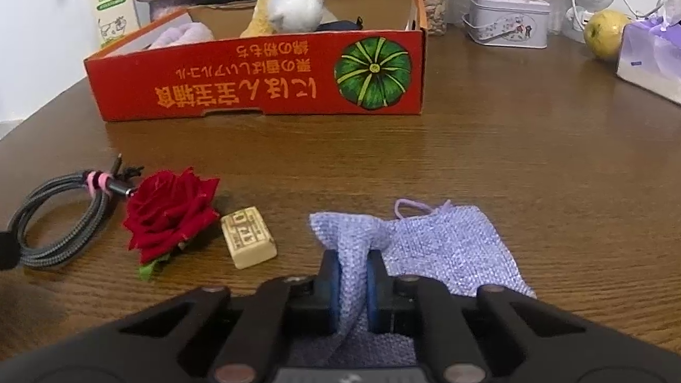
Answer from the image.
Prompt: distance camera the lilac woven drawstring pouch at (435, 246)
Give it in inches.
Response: 6.4 in

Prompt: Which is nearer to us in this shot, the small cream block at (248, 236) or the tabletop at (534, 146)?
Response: the small cream block

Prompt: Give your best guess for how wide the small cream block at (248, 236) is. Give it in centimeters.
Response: 2.2 cm

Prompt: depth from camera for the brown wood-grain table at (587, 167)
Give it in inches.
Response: 9.3 in

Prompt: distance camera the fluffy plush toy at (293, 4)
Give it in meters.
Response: 0.325 m

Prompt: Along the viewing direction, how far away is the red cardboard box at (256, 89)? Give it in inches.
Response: 12.2 in

